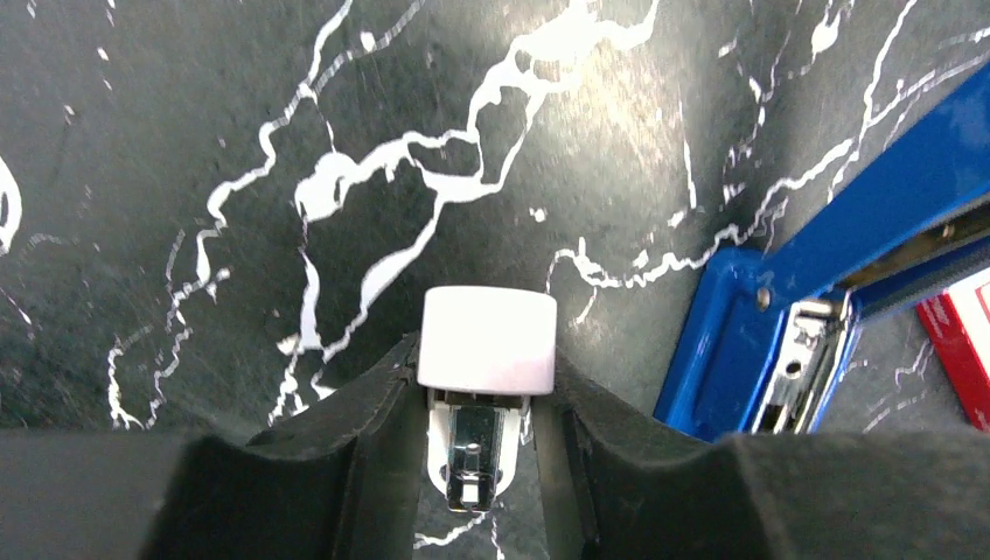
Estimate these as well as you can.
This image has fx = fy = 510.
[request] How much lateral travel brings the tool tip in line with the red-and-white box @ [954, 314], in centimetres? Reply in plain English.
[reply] Roughly 12.8 cm right.
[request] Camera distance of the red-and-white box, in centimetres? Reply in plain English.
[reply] Maybe 13.3 cm.
